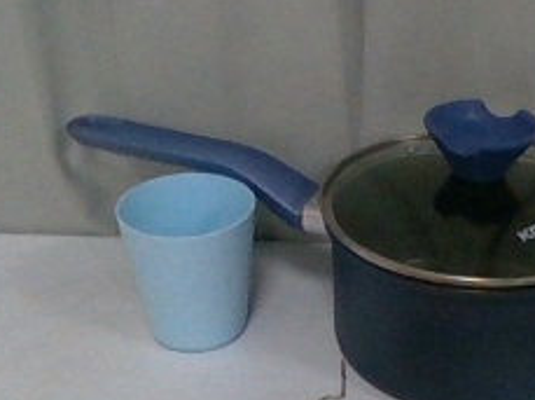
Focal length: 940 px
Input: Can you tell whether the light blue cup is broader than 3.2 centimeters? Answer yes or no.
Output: Yes
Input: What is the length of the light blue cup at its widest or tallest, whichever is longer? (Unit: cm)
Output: 10
